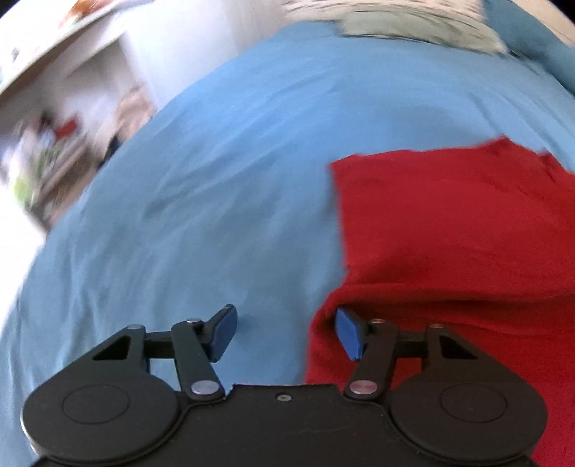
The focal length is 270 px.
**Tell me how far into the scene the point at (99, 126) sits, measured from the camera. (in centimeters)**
It's about 68.0 cm away.

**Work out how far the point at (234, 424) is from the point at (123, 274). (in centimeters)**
Roughly 18.7 cm.

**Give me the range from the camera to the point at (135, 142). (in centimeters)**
The depth is 33.0 cm.

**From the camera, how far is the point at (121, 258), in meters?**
Approximately 0.200 m.

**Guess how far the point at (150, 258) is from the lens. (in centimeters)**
Close to 19.7 cm.

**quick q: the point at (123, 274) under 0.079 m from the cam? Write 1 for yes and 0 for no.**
0

